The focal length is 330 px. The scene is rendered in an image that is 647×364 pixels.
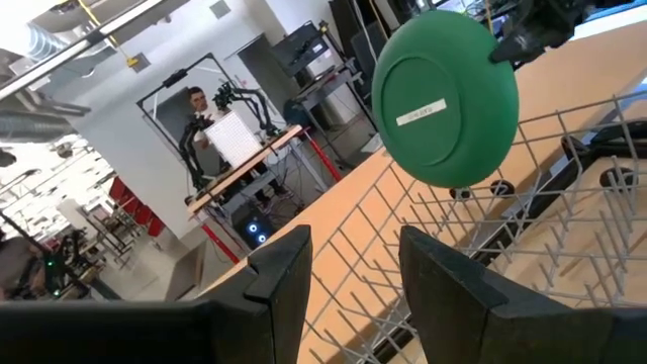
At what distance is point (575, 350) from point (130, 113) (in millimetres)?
5061

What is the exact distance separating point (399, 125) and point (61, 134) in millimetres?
5210

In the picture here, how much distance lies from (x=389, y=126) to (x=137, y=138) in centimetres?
468.7

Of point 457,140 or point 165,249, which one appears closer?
point 457,140

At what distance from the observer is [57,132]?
13.670ft

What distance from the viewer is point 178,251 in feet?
15.22

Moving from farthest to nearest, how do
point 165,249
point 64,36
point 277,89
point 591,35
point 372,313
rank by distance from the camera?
point 165,249 → point 277,89 → point 64,36 → point 591,35 → point 372,313

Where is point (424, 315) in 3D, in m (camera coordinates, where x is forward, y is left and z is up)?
(0.089, -0.027, -0.036)

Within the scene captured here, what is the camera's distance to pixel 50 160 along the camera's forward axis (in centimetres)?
424.6

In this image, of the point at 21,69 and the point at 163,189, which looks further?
the point at 163,189

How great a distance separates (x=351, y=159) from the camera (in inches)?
126.04

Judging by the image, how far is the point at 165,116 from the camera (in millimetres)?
3339

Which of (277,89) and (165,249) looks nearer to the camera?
(277,89)

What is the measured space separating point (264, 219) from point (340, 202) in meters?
1.72

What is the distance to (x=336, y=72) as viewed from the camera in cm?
306.7

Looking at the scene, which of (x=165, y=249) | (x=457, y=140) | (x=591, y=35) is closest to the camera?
(x=457, y=140)

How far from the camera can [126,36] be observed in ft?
12.78

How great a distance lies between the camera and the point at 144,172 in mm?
4488

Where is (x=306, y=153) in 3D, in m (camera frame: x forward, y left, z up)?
(3.205, 0.191, 0.308)

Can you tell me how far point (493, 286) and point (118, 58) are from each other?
508.7 centimetres

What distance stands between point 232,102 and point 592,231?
2996 millimetres

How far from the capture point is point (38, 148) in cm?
416.8

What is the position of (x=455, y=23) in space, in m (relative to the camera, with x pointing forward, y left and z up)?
(0.387, -0.154, 0.192)
